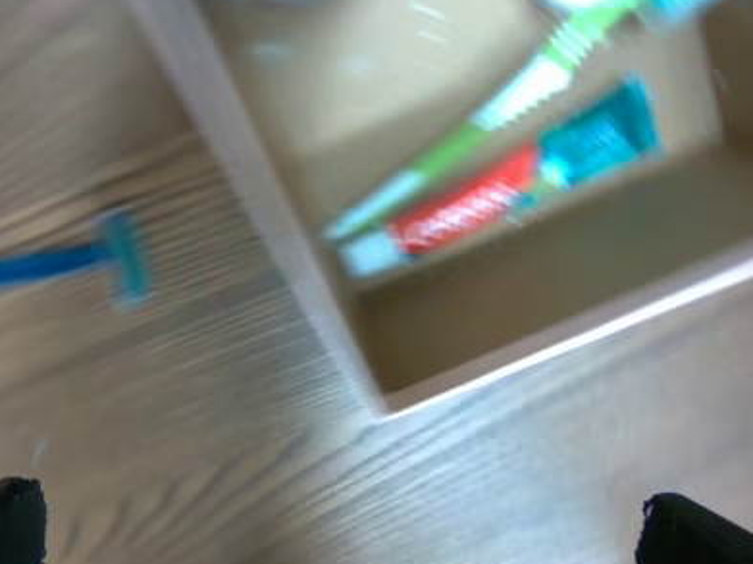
The lateral shift required before the jaws line up with the toothpaste tube near x=603, y=139 is 12cm right.
To be aimed dead at the toothpaste tube near x=603, y=139, I should move in my camera view up.
